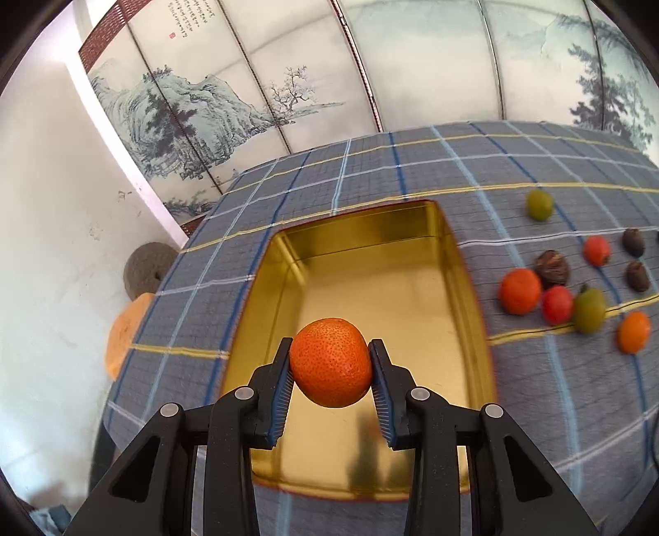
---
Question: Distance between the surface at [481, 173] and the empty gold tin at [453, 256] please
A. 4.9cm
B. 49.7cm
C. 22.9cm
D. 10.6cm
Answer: C

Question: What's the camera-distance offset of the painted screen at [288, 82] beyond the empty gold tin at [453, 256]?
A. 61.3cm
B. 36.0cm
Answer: A

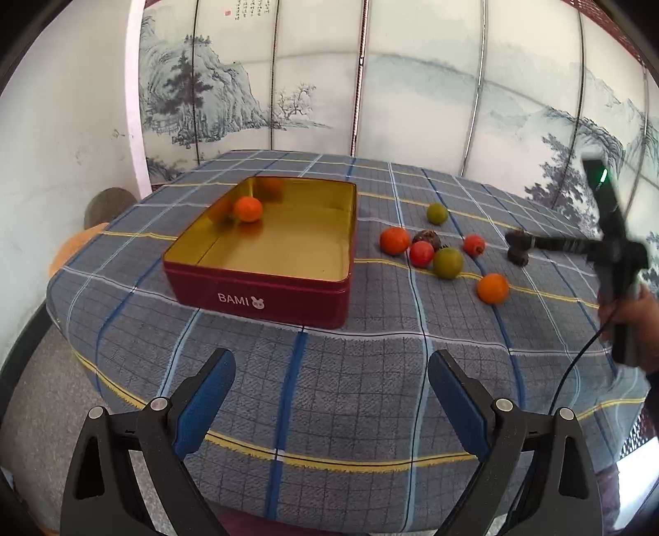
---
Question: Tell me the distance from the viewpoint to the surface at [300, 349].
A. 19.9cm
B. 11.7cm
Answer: A

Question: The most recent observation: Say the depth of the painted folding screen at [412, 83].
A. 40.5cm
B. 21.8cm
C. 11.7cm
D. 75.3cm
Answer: D

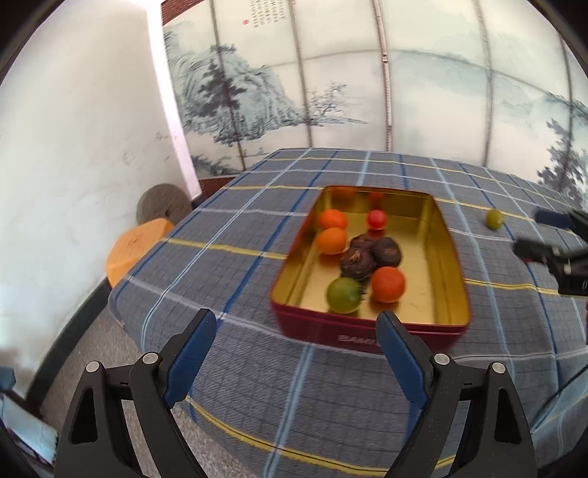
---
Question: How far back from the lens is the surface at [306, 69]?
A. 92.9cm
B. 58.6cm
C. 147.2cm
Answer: A

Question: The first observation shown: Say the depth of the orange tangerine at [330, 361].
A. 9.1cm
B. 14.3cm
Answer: A

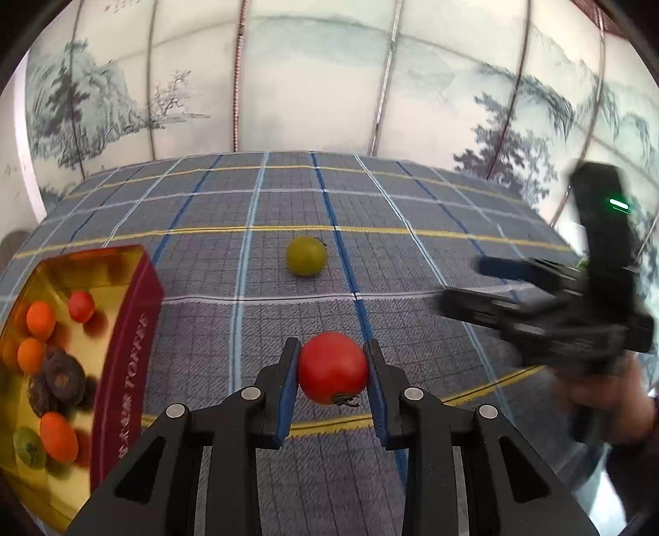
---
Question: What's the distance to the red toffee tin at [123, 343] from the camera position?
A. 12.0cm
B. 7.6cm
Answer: A

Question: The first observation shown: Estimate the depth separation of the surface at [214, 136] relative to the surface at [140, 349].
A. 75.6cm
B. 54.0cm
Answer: A

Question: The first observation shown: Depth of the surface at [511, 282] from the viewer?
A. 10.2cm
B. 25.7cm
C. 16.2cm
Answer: C

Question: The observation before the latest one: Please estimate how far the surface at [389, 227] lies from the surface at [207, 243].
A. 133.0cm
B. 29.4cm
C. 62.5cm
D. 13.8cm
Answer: B

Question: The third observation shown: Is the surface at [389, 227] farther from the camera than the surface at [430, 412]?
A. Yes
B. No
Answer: A

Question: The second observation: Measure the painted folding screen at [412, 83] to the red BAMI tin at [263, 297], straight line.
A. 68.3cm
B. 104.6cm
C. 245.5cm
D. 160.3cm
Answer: B

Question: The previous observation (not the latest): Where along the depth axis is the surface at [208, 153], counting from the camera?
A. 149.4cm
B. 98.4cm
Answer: A

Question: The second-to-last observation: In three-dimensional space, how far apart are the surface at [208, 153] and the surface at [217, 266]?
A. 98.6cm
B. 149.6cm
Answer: B

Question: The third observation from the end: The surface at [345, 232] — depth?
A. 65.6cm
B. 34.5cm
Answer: B

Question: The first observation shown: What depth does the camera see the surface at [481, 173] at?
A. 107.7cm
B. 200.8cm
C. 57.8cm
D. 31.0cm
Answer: D

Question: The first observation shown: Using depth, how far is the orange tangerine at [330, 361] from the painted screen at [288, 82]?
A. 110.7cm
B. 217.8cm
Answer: A

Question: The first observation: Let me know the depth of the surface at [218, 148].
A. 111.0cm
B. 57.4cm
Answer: A

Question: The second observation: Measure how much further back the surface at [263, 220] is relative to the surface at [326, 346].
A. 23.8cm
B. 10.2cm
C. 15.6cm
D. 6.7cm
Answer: C

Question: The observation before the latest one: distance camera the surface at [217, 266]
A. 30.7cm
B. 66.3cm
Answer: A

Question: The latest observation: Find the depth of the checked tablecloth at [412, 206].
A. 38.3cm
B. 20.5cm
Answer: A

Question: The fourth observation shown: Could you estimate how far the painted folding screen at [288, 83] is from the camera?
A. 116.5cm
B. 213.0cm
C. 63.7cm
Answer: C

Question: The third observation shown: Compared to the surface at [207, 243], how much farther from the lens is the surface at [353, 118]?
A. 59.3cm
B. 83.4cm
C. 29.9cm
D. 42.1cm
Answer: A

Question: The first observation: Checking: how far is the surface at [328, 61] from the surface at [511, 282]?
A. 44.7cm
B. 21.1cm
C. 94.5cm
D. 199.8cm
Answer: C

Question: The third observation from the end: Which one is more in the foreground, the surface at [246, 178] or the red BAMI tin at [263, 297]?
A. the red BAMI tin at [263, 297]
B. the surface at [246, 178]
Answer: A

